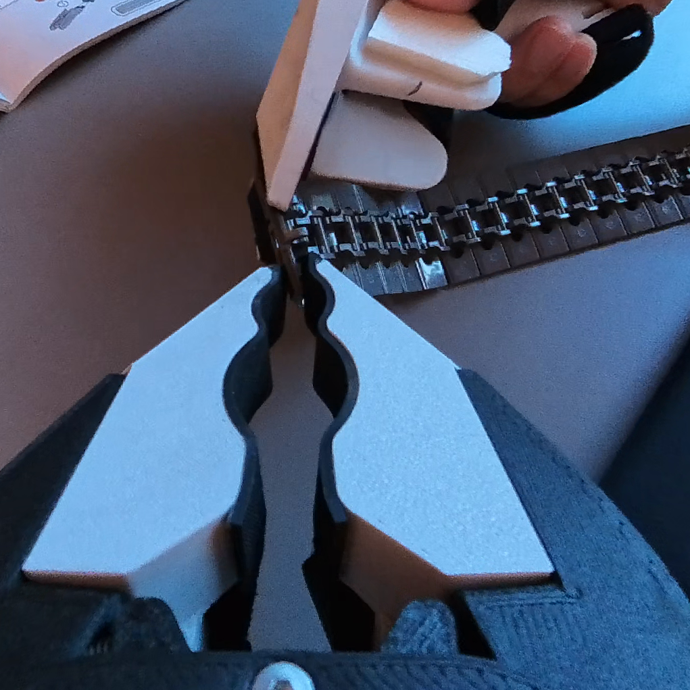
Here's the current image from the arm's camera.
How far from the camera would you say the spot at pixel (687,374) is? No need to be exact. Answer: approximately 7 in
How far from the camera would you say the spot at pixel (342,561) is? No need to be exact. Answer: approximately 3 in
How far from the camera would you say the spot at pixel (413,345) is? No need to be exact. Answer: approximately 4 in
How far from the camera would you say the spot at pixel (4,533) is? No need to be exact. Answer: approximately 3 in
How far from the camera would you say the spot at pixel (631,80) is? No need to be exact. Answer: approximately 10 in
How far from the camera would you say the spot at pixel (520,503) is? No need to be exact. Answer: approximately 3 in
